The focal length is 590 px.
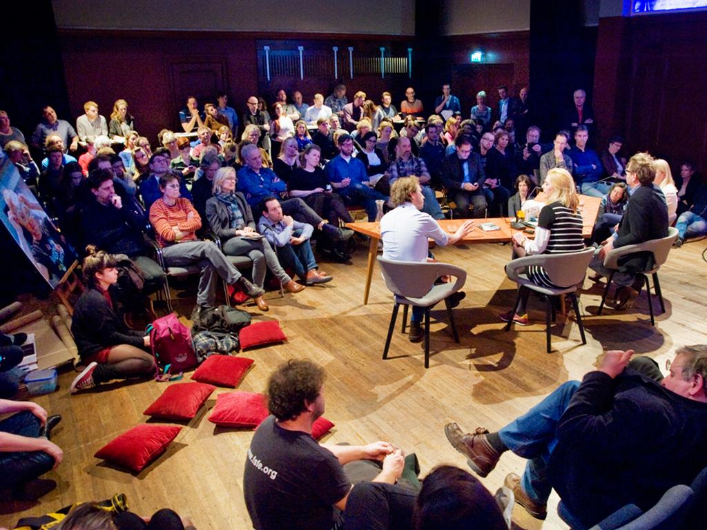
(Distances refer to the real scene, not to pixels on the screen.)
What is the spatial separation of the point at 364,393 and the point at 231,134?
23.6ft

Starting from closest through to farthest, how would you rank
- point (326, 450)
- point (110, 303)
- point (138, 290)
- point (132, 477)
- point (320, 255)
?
point (326, 450) → point (132, 477) → point (110, 303) → point (138, 290) → point (320, 255)

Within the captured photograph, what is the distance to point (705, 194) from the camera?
721cm

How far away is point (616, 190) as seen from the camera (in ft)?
20.7

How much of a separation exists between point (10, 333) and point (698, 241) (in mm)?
7230

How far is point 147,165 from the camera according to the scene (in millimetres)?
6926

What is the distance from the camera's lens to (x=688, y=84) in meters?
8.14

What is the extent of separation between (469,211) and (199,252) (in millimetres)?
3595

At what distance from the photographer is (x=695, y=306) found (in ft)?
16.7

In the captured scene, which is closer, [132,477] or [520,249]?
[132,477]

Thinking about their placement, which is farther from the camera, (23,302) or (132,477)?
(23,302)

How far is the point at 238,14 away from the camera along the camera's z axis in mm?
11484

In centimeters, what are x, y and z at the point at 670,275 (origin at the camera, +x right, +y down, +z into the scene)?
(317, 10, 587)

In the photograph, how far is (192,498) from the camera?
3033 mm

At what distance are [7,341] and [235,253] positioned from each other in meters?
1.99

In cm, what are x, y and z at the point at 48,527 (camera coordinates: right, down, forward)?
(-129, 111, 247)

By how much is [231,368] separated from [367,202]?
11.3 ft

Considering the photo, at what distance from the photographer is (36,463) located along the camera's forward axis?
308cm

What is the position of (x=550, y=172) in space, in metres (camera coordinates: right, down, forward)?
(1.41, -0.66, 4.20)

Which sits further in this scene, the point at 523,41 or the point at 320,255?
the point at 523,41

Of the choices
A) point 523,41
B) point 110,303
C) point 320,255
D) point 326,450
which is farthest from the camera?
point 523,41

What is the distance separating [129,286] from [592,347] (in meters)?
3.71

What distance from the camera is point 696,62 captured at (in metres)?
7.98
